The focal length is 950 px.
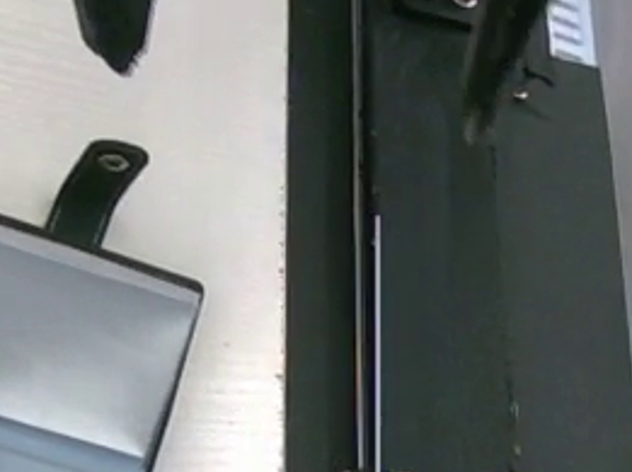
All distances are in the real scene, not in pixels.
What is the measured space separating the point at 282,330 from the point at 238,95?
0.344ft

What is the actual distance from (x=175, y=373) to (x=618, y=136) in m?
0.270

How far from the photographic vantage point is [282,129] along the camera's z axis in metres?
0.420

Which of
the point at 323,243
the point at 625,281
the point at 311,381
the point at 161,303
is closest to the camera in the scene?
the point at 161,303

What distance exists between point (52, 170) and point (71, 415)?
0.321ft

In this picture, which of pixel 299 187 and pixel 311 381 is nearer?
pixel 311 381

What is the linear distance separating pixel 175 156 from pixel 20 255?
85 millimetres

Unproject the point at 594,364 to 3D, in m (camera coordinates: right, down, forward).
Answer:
(0.126, 0.058, 0.420)

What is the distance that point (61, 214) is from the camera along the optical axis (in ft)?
1.184

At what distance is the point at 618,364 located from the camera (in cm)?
42.6

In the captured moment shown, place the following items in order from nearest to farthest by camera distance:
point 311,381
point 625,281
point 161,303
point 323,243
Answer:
point 161,303 < point 311,381 < point 323,243 < point 625,281

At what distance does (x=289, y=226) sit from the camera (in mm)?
401

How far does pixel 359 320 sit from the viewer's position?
39.4 centimetres

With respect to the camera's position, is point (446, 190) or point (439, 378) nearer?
point (439, 378)

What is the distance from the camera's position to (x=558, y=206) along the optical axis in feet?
1.481

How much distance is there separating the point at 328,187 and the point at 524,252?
0.095m

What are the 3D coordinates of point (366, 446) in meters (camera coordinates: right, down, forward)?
(0.020, 0.083, 0.370)

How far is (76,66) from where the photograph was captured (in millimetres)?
395

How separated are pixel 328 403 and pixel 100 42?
0.265m

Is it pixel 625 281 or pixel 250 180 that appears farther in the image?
pixel 625 281

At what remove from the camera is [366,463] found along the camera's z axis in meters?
0.368

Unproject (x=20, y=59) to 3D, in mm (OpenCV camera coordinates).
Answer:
(-113, -66, 388)

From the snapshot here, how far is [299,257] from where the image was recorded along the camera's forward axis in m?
0.397
